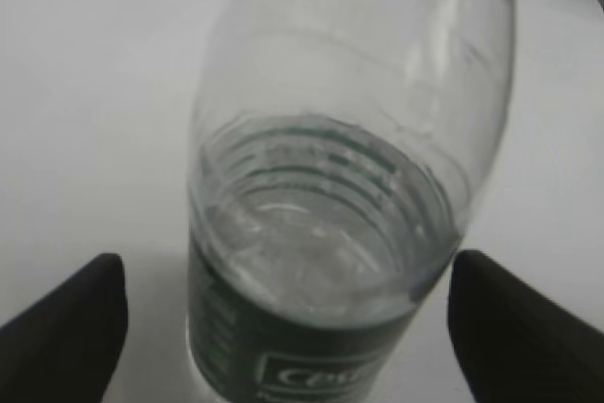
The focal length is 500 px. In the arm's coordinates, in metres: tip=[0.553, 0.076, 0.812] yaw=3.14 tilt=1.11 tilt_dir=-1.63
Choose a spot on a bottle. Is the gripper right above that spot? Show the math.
Bottle: at (351, 104)
Spot straight below the gripper: (267, 370)
Gap right in the picture ≈ 0.044 m
Gap up in the picture ≈ 0.142 m
Picture right, in the arm's axes = (cos(yaw), sin(yaw)) = (cos(3.14), sin(3.14)) = (-1.000, 0.002)
Picture up, in the arm's axes = (-sin(yaw), cos(yaw)) = (-0.002, -1.000)
Move = gap right × picture right + gap up × picture up = 0.044 × (-1.000, 0.002) + 0.142 × (-0.002, -1.000) = (-0.044, -0.142) m
New position = tip + move = (0.553, 0.076) + (-0.044, -0.142) = (0.509, -0.066) m
Distance to move = √((-0.044)² + (-0.142)²) = 0.149 m
Lined up (within 0.02 m)? 0.149 ≥ 0.02, so no
